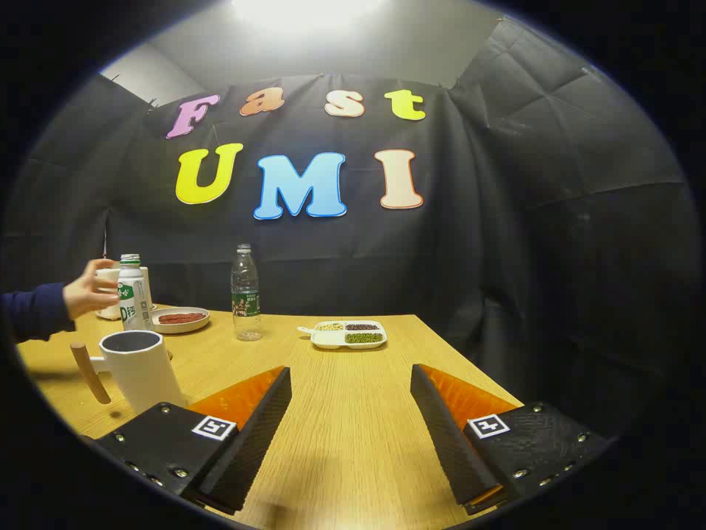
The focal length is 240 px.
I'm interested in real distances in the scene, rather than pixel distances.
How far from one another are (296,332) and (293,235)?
1.430 feet

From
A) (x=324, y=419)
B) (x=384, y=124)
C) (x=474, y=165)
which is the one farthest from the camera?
(x=384, y=124)

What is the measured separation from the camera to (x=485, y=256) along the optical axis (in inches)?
31.21

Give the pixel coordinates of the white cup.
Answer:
(139, 367)

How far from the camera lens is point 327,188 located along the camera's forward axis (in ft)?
2.840

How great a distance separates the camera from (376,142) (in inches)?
34.53

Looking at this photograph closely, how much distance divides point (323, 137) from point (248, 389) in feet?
3.381

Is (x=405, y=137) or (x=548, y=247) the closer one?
(x=548, y=247)

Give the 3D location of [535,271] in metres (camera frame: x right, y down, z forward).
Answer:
(0.560, 0.015, 0.591)

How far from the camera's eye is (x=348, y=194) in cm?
86.9

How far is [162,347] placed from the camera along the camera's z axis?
17.2 cm

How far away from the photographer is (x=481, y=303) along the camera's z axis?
0.815 meters

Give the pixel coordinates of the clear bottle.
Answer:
(246, 293)

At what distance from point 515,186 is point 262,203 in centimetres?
90.3

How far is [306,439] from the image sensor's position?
160 millimetres

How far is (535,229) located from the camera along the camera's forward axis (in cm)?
57.6

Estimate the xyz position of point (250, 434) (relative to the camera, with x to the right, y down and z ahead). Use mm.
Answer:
(-40, 75, 64)

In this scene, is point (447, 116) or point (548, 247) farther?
point (447, 116)

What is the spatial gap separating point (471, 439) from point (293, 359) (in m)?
0.364
